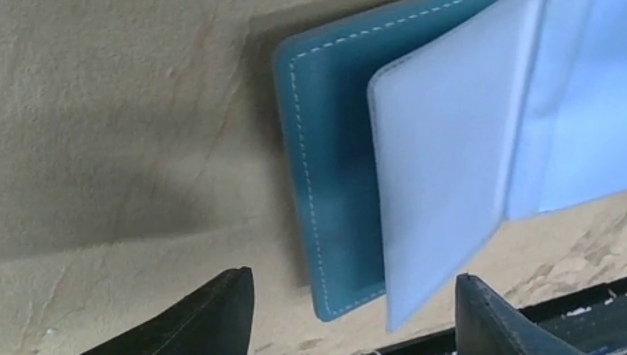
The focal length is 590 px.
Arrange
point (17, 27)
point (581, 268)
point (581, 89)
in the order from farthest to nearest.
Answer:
point (581, 268) → point (581, 89) → point (17, 27)

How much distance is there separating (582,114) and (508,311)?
0.308 feet

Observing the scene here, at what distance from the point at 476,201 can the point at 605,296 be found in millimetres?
190

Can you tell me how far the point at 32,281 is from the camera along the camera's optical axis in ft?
0.496

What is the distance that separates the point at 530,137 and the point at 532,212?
0.037 m

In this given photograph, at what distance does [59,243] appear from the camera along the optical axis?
147 mm

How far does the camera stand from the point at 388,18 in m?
0.127

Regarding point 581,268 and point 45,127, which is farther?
point 581,268

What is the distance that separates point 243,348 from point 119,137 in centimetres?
5.5

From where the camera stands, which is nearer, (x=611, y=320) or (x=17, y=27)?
(x=17, y=27)

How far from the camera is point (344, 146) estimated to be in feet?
0.470

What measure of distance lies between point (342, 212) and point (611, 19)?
0.091 metres

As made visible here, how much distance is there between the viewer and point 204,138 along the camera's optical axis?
14.3 centimetres

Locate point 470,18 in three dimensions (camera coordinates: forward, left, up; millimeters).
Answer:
(133, -37, 37)

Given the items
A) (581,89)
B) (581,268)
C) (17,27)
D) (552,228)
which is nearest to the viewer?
(17,27)

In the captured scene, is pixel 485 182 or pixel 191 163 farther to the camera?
pixel 485 182

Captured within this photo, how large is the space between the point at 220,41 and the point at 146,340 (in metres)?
0.063

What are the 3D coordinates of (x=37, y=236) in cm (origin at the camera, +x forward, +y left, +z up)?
(14.3, 6.3, -1.4)

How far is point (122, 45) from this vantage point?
121 millimetres

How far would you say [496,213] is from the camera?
0.195 metres

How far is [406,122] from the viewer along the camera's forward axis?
13.1 centimetres

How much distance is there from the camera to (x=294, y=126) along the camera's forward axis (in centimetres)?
13.4

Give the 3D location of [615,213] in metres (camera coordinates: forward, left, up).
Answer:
(0.254, -0.138, -0.017)
